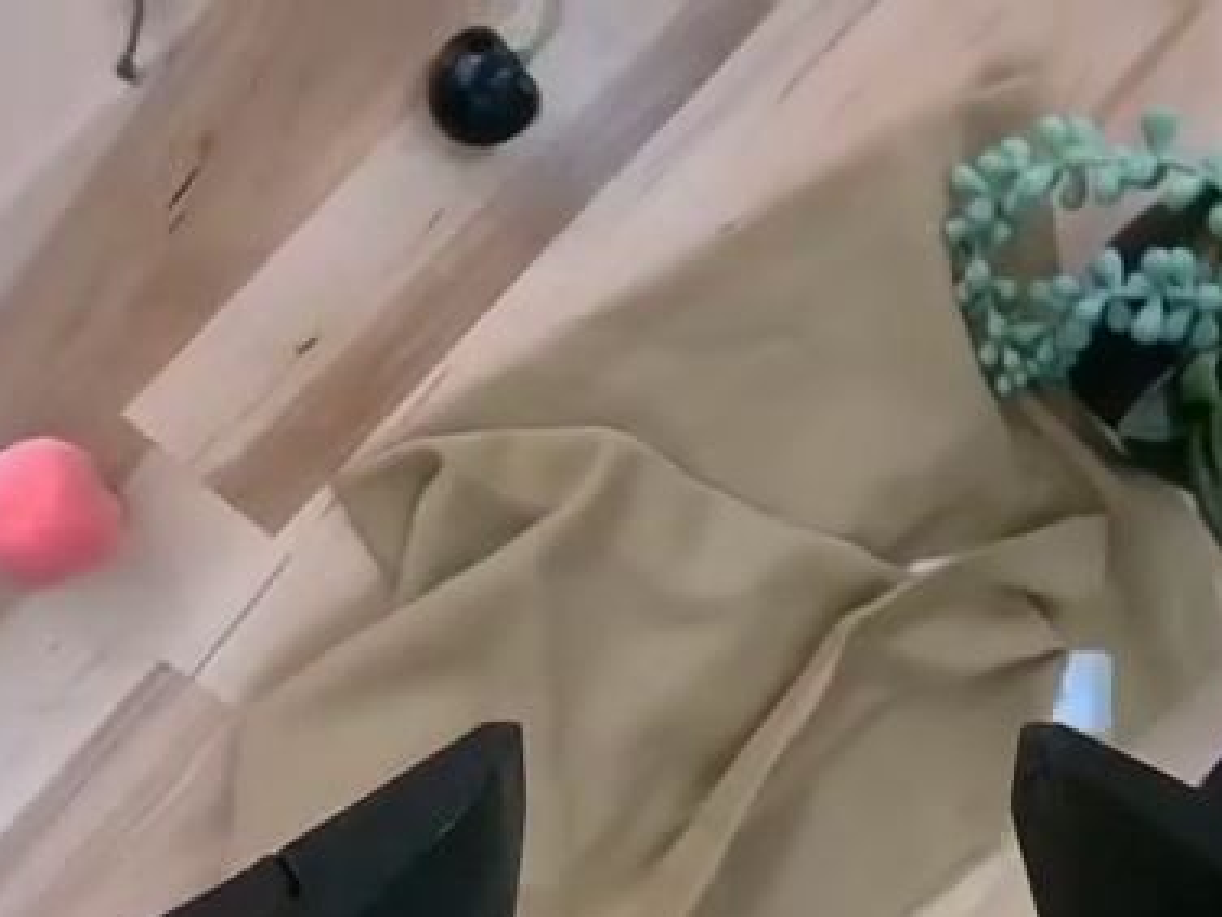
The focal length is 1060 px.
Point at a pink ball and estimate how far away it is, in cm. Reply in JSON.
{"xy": [34, 502], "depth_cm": 22.2}
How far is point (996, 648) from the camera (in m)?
0.335
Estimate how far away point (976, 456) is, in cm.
32.5
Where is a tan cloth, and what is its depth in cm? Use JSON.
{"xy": [648, 525], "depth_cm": 28.4}
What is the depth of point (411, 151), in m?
0.254
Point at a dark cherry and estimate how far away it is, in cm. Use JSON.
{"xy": [482, 86], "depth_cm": 24.2}
